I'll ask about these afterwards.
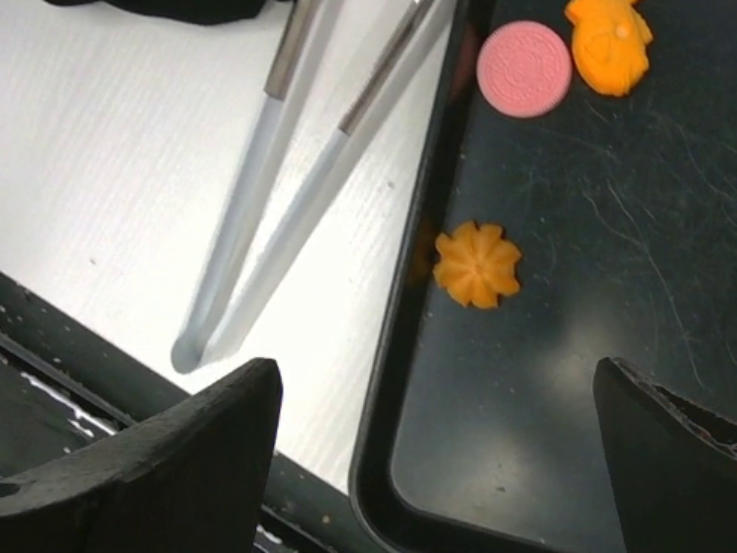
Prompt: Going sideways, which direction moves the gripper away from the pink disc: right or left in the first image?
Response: left

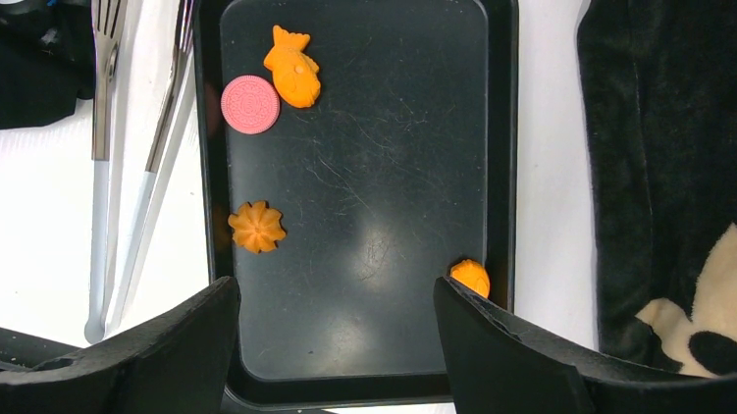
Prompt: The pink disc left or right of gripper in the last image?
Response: left

